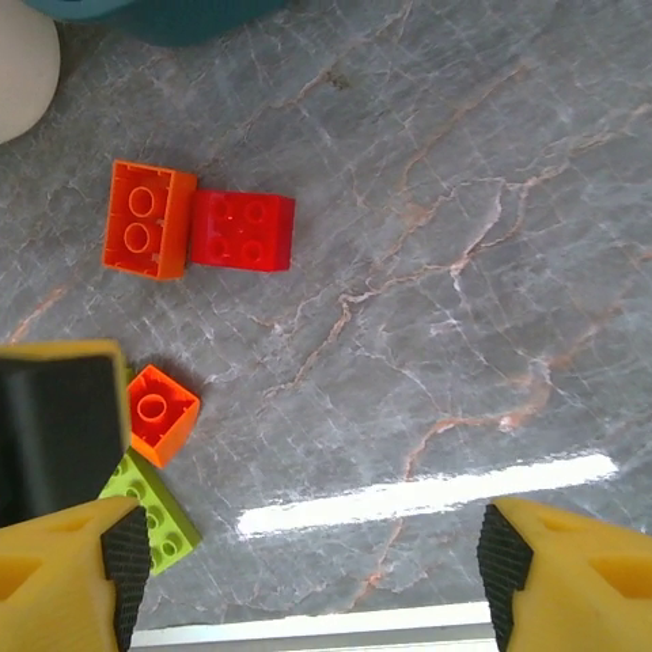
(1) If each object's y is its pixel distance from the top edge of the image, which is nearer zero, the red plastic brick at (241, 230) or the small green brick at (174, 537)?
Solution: the red plastic brick
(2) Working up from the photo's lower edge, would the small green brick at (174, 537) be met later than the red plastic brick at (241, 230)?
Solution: no
